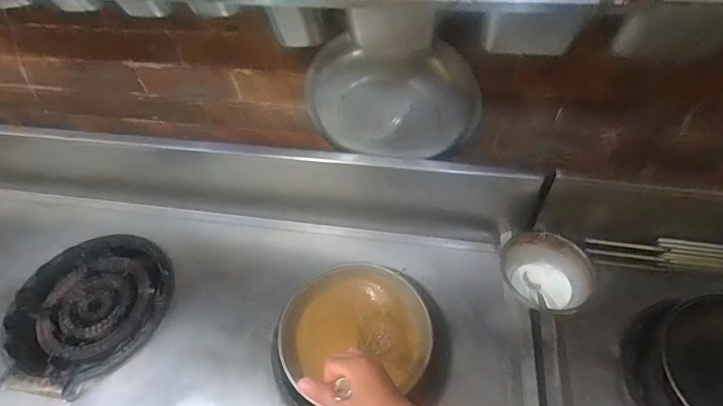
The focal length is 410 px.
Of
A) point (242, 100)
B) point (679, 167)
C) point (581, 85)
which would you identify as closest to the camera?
point (581, 85)

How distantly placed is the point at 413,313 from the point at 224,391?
1.235ft

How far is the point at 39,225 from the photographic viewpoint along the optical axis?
103.4cm

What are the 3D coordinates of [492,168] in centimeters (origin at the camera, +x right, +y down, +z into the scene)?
(28.3, -7.5, 88.8)

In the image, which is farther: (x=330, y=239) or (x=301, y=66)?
(x=330, y=239)

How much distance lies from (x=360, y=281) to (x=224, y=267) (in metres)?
0.326

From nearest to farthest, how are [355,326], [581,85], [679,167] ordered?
[581,85] → [355,326] → [679,167]

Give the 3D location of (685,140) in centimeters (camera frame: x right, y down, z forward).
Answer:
(67.0, -13.0, 84.8)

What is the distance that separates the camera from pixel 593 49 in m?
0.639

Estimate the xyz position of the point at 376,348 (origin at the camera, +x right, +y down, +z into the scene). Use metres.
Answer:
(0.027, 0.267, 0.756)

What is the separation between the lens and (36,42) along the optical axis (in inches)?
32.76

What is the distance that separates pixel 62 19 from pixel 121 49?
0.111 meters

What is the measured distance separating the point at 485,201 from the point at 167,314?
2.384ft

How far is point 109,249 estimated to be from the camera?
962 mm

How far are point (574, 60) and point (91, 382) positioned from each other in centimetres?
103.9

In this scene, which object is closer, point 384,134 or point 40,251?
point 384,134

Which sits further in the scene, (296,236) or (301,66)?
(296,236)

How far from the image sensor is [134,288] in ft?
2.968

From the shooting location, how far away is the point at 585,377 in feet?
2.420

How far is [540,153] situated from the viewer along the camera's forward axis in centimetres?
85.0

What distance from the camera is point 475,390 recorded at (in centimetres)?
75.3

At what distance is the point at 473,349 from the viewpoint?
79.0 cm

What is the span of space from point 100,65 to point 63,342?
0.576 m
